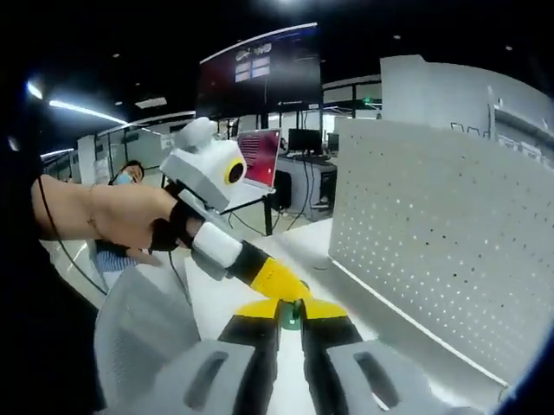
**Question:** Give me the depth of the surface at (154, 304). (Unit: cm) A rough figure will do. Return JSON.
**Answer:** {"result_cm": 23}

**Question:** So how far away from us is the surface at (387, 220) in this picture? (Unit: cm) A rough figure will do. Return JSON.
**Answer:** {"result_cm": 32}

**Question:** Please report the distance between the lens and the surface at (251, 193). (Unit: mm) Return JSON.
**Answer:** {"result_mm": 703}

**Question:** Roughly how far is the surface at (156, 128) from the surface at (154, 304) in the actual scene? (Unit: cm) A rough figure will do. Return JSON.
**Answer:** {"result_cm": 633}

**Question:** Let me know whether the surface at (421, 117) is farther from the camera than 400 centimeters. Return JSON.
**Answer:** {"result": false}

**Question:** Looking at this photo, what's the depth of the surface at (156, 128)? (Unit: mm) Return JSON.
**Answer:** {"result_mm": 4263}

